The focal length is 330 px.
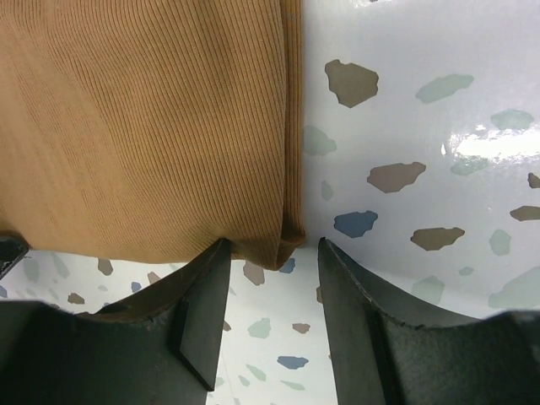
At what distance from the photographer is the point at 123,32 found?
10.1 centimetres

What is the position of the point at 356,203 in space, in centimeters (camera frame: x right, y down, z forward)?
(3.3, -0.2, 13.7)

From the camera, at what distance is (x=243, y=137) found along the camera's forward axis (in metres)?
0.114

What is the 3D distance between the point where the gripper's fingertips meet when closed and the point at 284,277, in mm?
26

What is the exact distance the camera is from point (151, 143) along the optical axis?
0.394 feet

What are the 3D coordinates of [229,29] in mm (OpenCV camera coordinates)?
(-14, -53, 99)

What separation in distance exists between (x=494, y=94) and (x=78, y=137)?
155 mm

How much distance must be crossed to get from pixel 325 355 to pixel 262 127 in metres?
0.134

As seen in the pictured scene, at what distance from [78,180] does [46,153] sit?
19 mm

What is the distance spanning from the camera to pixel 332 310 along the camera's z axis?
0.370 ft

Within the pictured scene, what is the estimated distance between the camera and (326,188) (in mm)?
138

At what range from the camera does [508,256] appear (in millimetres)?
126

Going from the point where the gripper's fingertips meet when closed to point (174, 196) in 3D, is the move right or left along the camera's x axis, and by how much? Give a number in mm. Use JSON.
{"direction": "left", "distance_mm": 39}

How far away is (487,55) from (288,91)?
0.064 meters

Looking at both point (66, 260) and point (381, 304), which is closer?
point (381, 304)

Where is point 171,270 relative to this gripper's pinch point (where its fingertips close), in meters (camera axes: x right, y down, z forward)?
(-0.060, 0.019, 0.044)

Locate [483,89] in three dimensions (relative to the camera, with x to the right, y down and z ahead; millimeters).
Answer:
(66, -38, 105)

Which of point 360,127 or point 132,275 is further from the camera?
point 132,275

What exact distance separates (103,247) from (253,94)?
0.379 ft

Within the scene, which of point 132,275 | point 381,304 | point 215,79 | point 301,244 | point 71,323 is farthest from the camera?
point 132,275

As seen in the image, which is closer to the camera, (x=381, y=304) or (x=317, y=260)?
(x=381, y=304)

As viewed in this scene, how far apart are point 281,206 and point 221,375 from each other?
0.156 metres

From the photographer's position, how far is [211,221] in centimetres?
13.3

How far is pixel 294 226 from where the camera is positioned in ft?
0.482

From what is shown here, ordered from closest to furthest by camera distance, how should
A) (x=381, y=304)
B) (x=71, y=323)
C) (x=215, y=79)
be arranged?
(x=71, y=323) < (x=381, y=304) < (x=215, y=79)

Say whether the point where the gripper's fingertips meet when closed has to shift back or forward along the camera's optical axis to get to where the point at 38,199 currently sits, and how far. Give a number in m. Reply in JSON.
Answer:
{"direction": "forward", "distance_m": 0.020}

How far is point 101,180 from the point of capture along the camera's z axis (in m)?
0.143
